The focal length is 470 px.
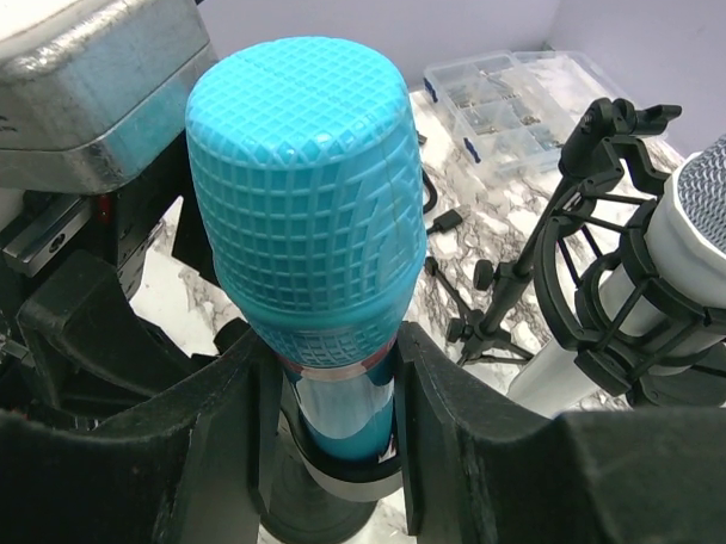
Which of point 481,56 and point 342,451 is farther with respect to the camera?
point 481,56

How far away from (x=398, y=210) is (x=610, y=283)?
0.414 ft

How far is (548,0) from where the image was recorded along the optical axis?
698 mm

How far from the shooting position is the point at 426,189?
21.96 inches

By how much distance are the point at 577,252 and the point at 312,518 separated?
0.38 meters

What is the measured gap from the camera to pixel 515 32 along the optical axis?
0.72 meters

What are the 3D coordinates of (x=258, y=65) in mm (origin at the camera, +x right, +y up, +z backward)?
(-17, 34, -77)

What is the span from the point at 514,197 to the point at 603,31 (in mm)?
325

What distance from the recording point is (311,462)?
0.17 metres

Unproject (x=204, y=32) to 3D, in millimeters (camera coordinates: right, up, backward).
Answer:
(-32, 48, -92)

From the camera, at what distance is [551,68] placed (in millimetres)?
700

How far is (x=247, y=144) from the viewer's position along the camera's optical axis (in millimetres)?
65

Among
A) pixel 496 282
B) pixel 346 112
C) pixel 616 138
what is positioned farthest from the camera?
pixel 496 282

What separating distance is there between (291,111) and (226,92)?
12 mm

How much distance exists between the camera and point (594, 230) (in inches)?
21.15

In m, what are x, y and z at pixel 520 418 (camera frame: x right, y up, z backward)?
(0.024, -0.023, -0.072)

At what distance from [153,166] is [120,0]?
0.07m

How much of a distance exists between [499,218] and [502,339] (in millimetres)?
198

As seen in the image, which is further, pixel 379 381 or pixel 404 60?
pixel 404 60

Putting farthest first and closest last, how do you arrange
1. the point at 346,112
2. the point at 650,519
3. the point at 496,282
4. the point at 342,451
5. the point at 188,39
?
the point at 496,282
the point at 342,451
the point at 188,39
the point at 346,112
the point at 650,519

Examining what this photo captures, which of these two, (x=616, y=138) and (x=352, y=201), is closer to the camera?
(x=352, y=201)

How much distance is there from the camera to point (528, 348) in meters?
0.45

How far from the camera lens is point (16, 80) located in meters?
0.07
